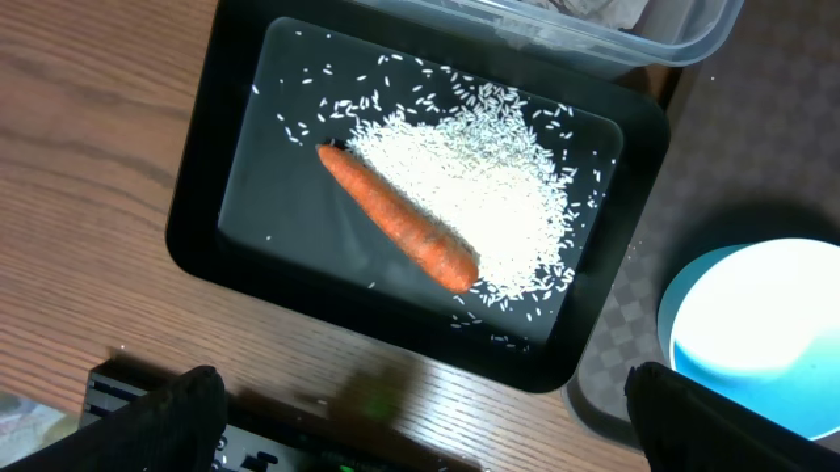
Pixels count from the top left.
> lateral delta fingertips to the carrot located at 427,243
I need it in inches.
0.1 inches right
> Figure out the distance from the fingertips to the black tray located at 223,249. I need it in inches.
10.0 inches
> The carrot located at 427,243 is how far from the camera? I need it in inches.
10.5 inches
